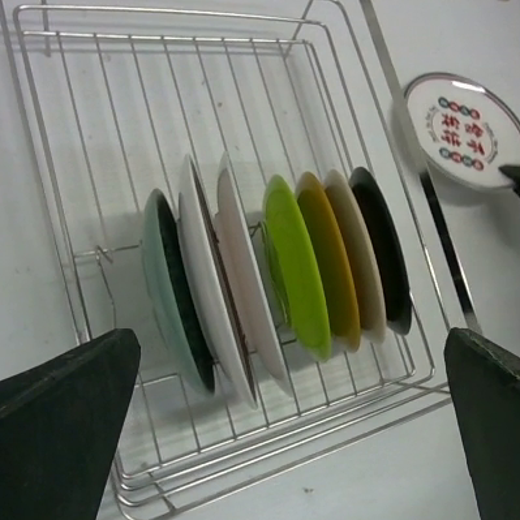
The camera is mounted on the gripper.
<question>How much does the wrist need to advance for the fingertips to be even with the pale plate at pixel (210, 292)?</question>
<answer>9.5 cm</answer>
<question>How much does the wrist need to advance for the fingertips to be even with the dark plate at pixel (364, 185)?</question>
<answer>23.8 cm</answer>
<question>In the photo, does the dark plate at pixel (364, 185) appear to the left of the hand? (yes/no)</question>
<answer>No</answer>
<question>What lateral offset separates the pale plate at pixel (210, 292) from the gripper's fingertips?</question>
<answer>4.9 cm to the left</answer>
